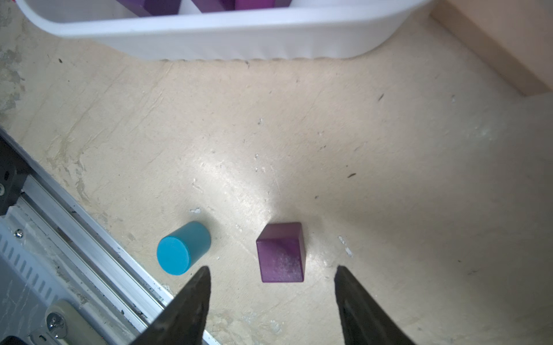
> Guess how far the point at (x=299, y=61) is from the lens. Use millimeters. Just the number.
145
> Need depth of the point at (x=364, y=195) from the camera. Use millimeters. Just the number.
144
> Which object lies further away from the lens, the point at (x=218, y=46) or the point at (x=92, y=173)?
point at (x=92, y=173)
